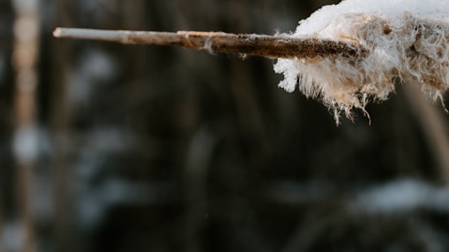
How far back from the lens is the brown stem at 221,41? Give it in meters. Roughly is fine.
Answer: 0.28 m
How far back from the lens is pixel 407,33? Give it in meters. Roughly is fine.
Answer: 0.30 m
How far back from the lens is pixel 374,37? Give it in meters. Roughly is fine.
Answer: 0.29 m
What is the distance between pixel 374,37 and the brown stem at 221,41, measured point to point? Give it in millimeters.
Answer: 51 mm
